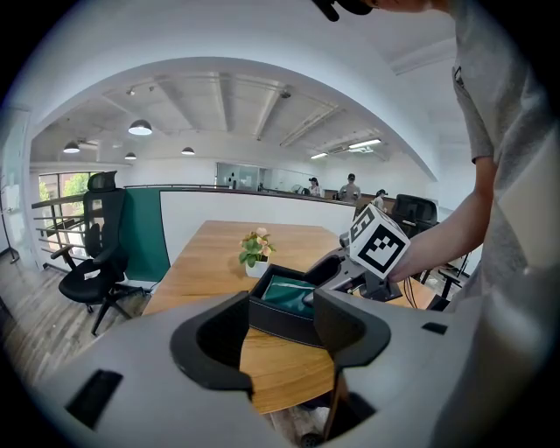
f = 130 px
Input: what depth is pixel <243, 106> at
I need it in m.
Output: Maybe 3.256 m.
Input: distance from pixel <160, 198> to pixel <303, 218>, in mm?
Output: Roughly 1170 mm in a straight line.
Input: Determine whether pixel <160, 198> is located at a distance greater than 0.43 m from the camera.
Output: Yes
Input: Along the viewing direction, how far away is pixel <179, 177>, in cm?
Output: Close to 468.0 cm.
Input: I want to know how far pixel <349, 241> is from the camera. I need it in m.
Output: It's 0.197 m away.
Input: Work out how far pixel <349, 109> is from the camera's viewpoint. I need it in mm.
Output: Approximately 1178 mm.
